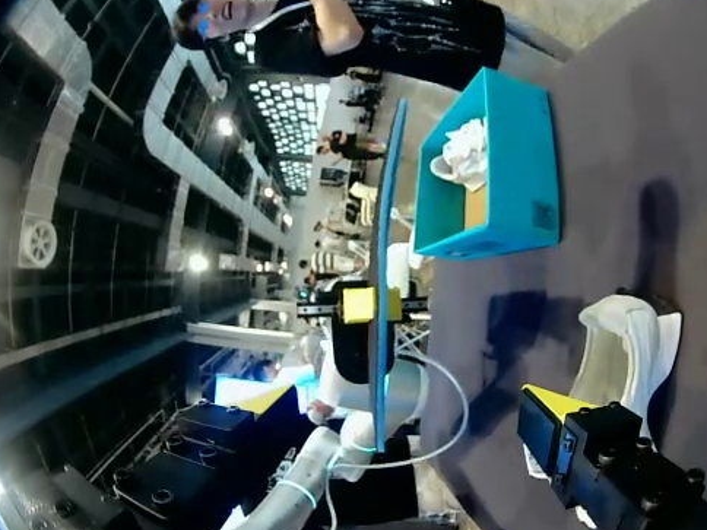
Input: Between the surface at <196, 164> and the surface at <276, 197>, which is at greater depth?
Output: the surface at <276, 197>
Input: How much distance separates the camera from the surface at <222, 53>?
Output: 5.27 metres
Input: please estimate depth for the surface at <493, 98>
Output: 0.41 metres
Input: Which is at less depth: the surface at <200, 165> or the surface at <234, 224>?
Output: the surface at <200, 165>
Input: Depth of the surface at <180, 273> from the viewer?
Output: 5.88 metres
